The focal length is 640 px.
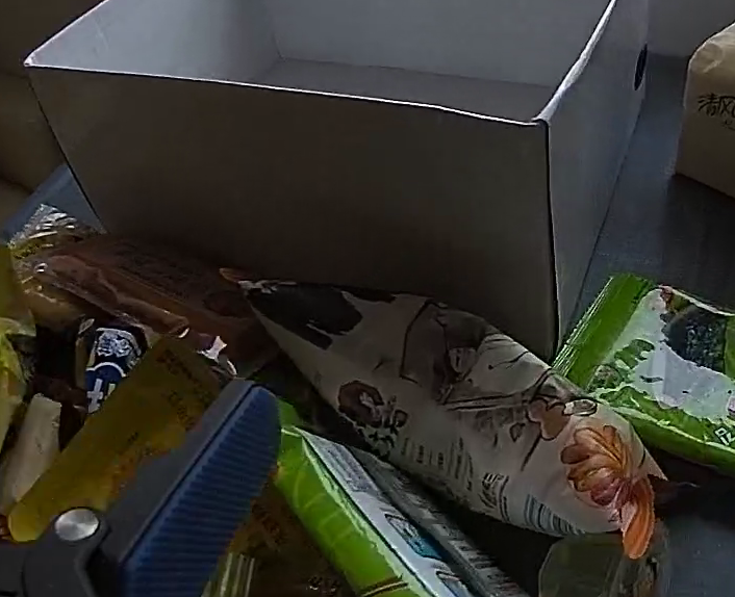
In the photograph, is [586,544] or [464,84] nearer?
[586,544]

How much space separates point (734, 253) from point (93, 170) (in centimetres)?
34.3

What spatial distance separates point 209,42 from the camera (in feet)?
1.356

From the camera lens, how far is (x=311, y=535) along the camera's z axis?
6.46 inches

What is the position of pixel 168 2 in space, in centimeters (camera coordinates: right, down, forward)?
(-13.9, -18.1, 37.1)

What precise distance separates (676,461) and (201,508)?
7.22 inches

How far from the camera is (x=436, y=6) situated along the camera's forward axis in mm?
376

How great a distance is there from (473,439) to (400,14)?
0.306 metres

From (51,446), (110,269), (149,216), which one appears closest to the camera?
(51,446)

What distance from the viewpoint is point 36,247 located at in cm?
32.4

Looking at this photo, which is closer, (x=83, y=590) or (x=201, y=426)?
(x=83, y=590)

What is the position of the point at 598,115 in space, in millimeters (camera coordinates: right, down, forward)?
(90, -72, 233)

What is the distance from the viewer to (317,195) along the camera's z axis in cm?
24.9

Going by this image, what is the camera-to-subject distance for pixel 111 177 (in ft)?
1.090

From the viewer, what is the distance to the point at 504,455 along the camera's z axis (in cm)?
18.4

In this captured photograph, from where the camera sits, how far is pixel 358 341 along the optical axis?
0.213 m

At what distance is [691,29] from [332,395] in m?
0.341
